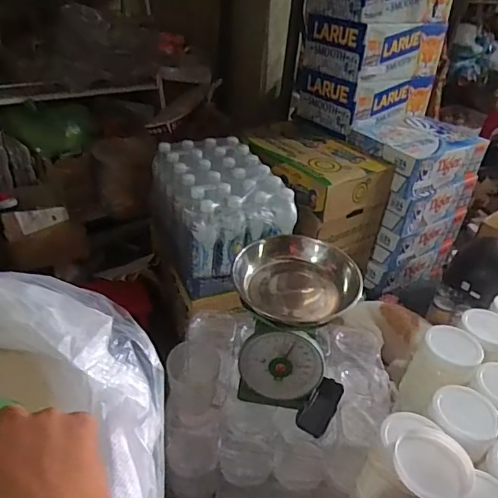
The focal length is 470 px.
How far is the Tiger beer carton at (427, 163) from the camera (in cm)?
142.9
